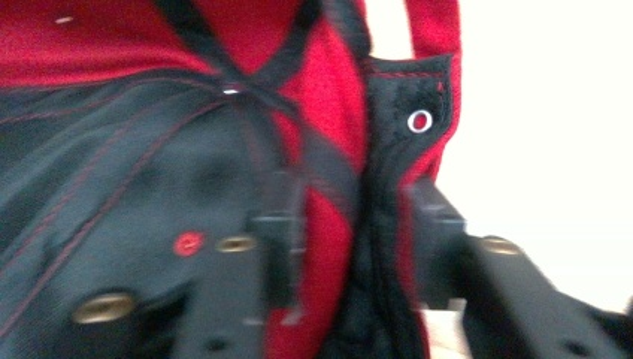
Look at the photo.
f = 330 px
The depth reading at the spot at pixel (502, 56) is 5.8 inches.
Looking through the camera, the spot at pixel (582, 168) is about 4.9 inches away.
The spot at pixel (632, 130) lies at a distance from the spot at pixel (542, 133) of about 1.5 inches.
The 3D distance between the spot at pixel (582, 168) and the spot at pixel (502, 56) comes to 2.3 inches.
